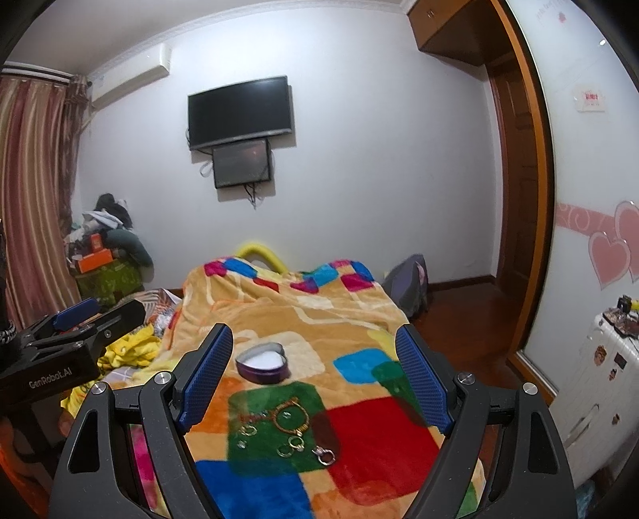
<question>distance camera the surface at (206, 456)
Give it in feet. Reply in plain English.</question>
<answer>The camera depth at the surface at (206, 456) is 0.7 feet.</answer>
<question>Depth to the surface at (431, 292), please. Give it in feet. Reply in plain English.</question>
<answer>The distance from the camera to the surface at (431, 292) is 6.2 feet.</answer>
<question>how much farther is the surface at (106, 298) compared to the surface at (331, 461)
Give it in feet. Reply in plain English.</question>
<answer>The surface at (106, 298) sits deeper in the scene than the surface at (331, 461), by 3.5 feet.</answer>
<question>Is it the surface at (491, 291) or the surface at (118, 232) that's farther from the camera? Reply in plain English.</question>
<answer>Of the surface at (491, 291) and the surface at (118, 232), the one with the larger depth is the surface at (491, 291).</answer>
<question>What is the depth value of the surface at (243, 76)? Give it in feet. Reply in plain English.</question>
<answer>The distance between the lens and the surface at (243, 76) is 4.4 feet.</answer>
